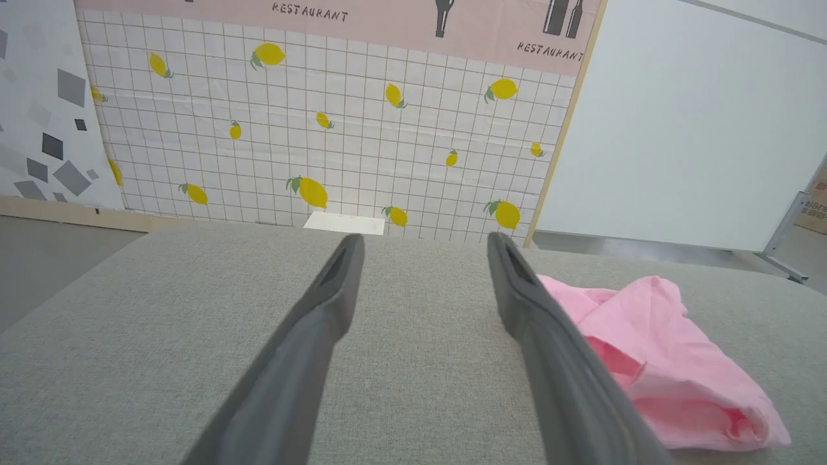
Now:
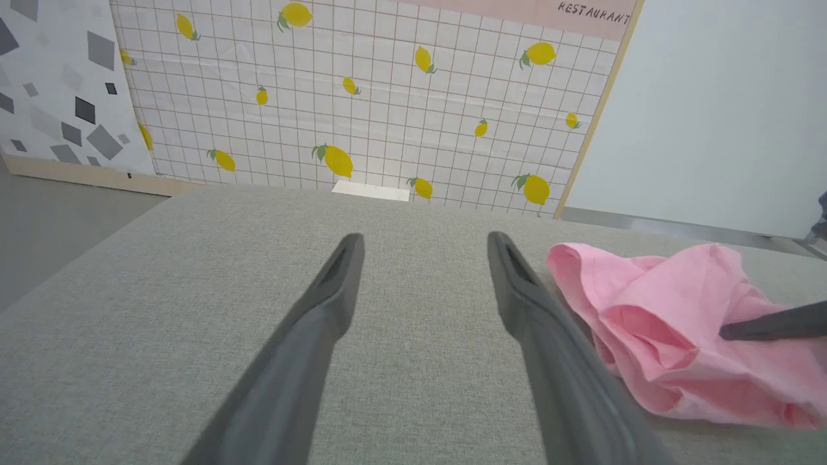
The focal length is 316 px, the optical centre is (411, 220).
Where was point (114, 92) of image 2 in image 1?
[83, 128]
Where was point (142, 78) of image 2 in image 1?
[113, 114]
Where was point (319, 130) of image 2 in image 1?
[293, 163]
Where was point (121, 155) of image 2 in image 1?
[89, 190]
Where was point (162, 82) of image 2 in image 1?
[134, 118]
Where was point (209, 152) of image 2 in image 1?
[181, 186]
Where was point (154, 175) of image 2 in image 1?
[123, 210]
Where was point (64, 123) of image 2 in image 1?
[30, 159]
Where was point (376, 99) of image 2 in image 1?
[350, 132]
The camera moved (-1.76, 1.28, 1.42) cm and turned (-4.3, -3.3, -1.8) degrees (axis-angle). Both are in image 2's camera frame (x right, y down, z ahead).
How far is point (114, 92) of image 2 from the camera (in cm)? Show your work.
In image 1: (83, 128)
Lens distortion: too large to triangulate
Estimated depth ~ 84.8 cm
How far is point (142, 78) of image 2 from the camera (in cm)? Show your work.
In image 1: (113, 114)
Lens distortion: too large to triangulate
Estimated depth ~ 82.8 cm
